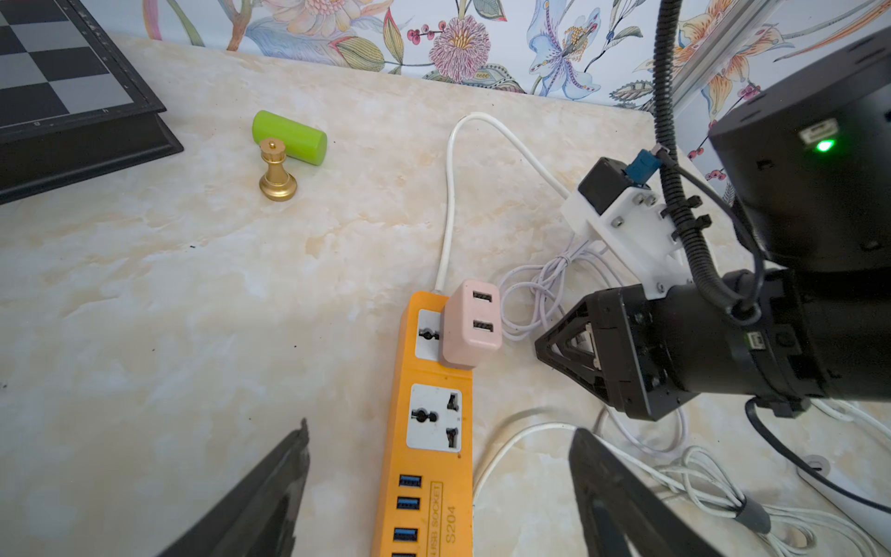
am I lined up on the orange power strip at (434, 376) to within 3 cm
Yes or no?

no

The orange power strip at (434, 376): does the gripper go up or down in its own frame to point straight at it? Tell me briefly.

Shift down.

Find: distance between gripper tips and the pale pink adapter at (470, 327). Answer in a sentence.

The Euclidean distance from the gripper fingertips to the pale pink adapter at (470, 327) is 8.5 cm.

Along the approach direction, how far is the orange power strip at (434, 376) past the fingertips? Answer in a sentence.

For the fingertips to be even with the orange power strip at (434, 376), the arm must advance 8.6 cm.

